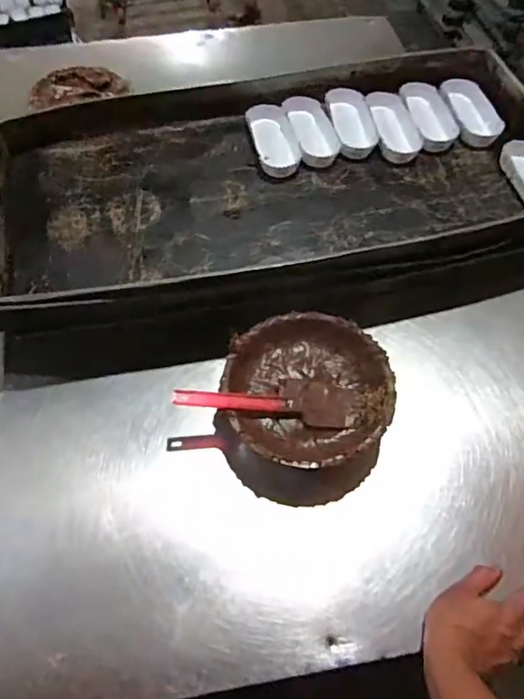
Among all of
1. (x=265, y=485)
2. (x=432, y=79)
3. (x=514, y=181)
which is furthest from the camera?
(x=432, y=79)

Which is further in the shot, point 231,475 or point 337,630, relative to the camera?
point 231,475

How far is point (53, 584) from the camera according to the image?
1.949 feet

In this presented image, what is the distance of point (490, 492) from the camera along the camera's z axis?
0.667 meters

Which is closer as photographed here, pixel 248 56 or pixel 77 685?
pixel 77 685

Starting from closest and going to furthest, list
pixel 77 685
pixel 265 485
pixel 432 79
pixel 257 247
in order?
pixel 77 685 → pixel 265 485 → pixel 257 247 → pixel 432 79

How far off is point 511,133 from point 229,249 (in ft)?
1.614

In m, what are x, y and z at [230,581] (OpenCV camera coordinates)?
(-0.036, 0.251, 0.601)

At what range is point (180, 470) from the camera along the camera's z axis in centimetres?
66.4

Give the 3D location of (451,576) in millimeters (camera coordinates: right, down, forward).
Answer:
(206, 246, 619)

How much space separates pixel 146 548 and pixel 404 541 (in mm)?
294

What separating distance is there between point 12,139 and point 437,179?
2.192ft

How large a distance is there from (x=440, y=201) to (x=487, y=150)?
0.460 feet

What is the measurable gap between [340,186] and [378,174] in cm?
6.8

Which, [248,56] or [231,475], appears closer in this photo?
[231,475]

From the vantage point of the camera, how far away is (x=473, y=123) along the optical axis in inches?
34.68

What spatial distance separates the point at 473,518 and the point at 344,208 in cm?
44.2

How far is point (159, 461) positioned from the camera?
0.668 metres

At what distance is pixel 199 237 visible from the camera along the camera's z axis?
754 mm

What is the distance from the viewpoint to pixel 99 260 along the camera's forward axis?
0.729 metres

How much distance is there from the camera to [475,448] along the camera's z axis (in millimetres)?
690

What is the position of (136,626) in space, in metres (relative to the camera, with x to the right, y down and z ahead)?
(-0.135, 0.291, 0.581)

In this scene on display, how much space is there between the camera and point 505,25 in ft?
7.566
